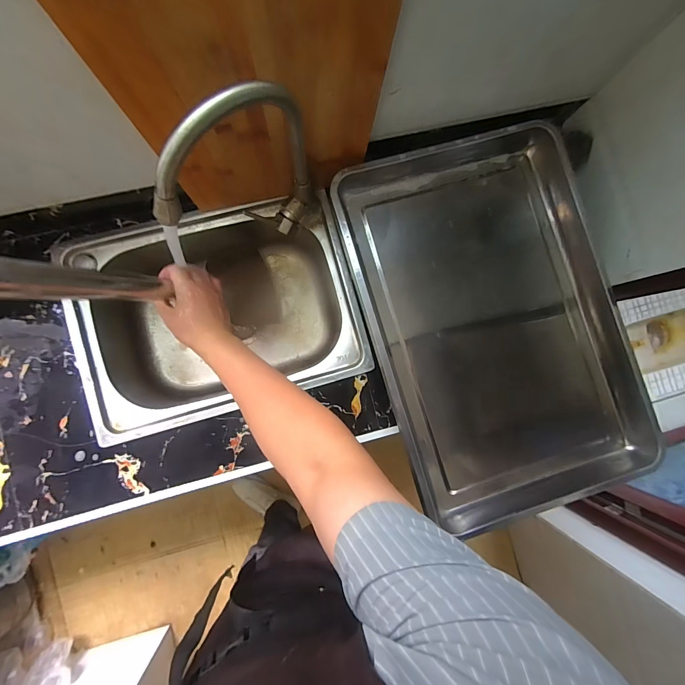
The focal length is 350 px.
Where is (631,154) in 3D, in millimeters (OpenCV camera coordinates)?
(438, -285, 529)

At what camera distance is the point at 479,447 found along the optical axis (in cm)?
56.0

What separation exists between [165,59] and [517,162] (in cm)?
53.9

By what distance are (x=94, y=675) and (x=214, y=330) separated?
1.266 meters

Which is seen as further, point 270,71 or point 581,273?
point 581,273

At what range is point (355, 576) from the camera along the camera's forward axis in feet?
0.791

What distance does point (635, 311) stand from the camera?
1405 millimetres

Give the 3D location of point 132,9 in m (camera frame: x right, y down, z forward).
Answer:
(-0.152, -0.240, 0.252)

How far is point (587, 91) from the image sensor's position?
0.528 metres

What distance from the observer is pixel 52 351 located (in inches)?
22.08

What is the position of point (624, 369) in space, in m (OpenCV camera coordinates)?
(0.442, 0.042, 0.546)

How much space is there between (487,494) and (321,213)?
0.536 metres

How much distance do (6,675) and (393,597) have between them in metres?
1.462

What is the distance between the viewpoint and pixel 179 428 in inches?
22.85

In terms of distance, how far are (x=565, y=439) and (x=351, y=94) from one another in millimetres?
587

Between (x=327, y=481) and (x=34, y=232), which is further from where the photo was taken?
(x=34, y=232)

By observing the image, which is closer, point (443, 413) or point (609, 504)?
point (443, 413)

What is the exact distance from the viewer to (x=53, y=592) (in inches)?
45.33

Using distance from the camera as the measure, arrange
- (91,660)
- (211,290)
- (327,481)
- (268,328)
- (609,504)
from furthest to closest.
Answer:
1. (91,660)
2. (609,504)
3. (268,328)
4. (211,290)
5. (327,481)

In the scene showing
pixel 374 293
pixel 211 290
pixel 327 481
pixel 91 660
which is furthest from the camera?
pixel 91 660

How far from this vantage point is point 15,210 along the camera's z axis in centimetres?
47.6

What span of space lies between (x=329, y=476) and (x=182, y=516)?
3.854ft

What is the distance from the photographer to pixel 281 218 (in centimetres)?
54.0
